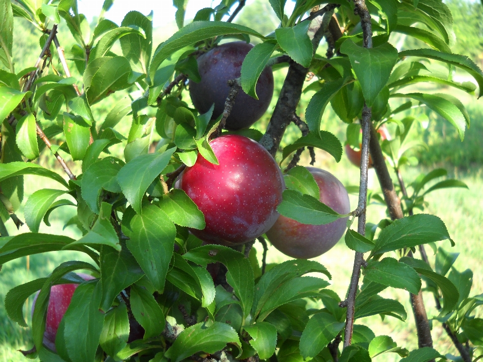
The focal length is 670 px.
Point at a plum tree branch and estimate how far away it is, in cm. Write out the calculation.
Pixel: (398, 214)
Edges: (372, 125), (428, 345)
Apparent span = √((428 − 372)² + (345 − 125)²) = 227 px
Real span ≈ 15.1 cm
Distance from the camera = focal length × real span / apparent span = 670 × 15.1 / 227 = 44.6 cm
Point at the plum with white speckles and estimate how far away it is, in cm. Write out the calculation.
Pixel: (235, 191)
Edges: (231, 244), (239, 136)
Apparent span = √((239 − 231)² + (244 − 136)²) = 108 px
Real span ≈ 5.3 cm
Distance from the camera = focal length × real span / apparent span = 670 × 5.3 / 108 = 32.9 cm
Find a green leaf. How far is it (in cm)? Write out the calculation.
Pixel: (194, 37)
Edges: (152, 57), (254, 30)
Apparent span = √((254 − 152)² + (57 − 30)²) = 106 px
Real span ≈ 4.9 cm
Distance from the camera = focal length × real span / apparent span = 670 × 4.9 / 106 = 31.0 cm
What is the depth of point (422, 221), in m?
0.308
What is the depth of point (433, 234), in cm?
30.2
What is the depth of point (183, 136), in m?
0.322
